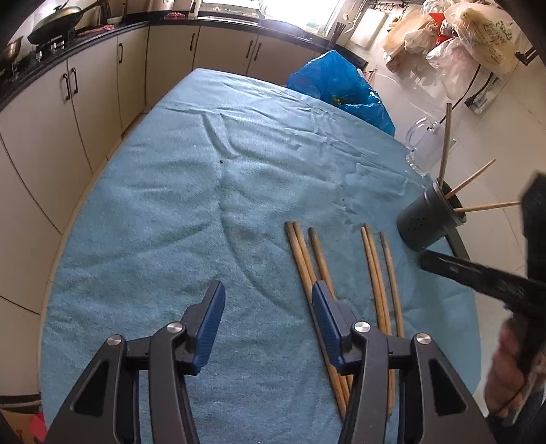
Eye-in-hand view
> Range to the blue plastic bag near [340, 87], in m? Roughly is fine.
It's 0.68 m away.
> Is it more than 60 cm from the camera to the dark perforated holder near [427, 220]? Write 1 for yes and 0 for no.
0
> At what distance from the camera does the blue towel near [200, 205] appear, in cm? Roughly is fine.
The blue towel near [200, 205] sits about 21 cm away.
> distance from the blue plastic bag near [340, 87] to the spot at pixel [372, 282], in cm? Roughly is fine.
Roughly 76 cm in a straight line.
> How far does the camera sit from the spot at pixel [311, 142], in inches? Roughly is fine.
14 in or so.
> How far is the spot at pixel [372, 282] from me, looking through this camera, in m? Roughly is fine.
Approximately 0.23 m.
